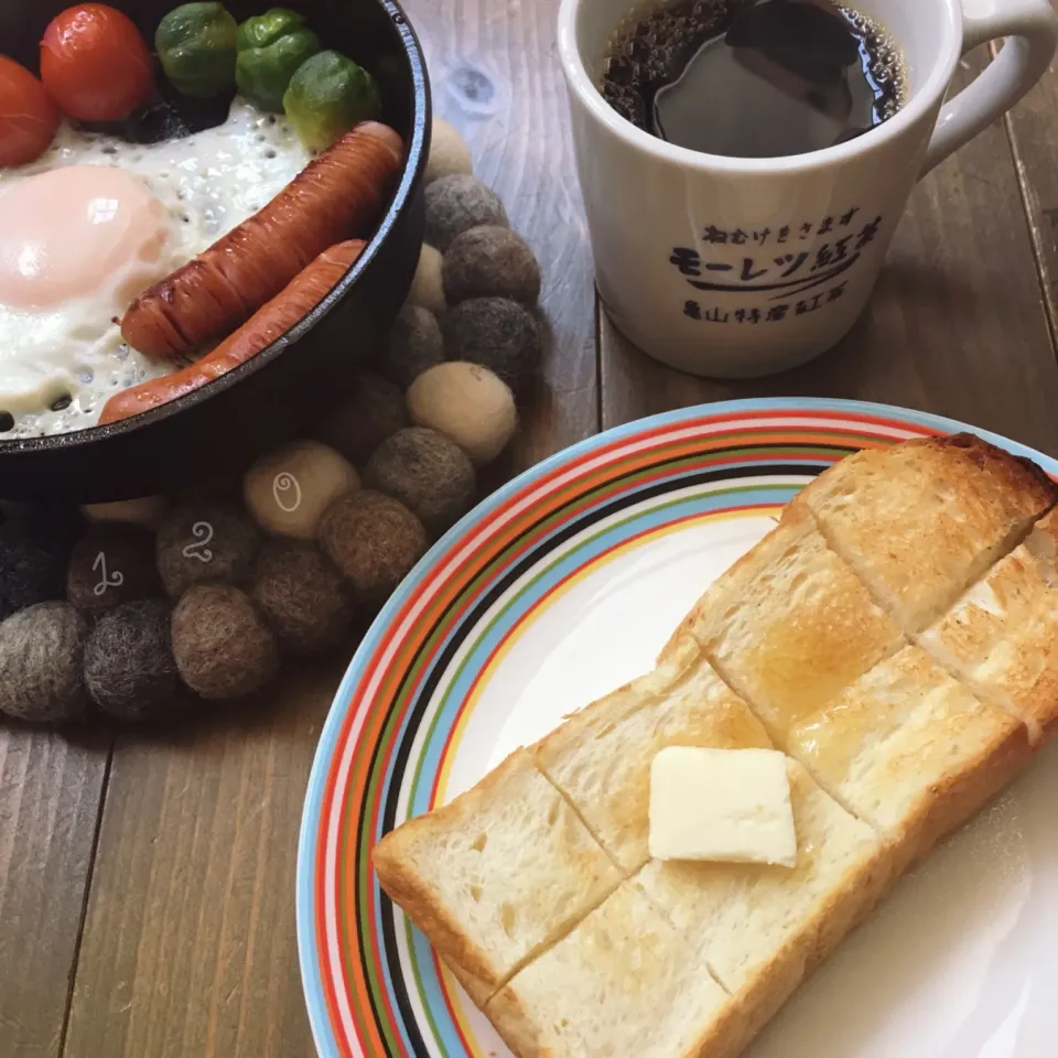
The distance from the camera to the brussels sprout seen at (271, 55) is 14.1 inches.
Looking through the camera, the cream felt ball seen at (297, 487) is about 13.1 inches away.
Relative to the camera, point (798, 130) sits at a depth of 12.6 inches.
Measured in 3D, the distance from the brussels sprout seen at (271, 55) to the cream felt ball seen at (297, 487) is 3.9 inches.
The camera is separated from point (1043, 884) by 11.4 inches.
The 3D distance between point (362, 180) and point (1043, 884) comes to 7.6 inches.
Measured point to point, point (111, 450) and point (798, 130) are 5.8 inches apart.
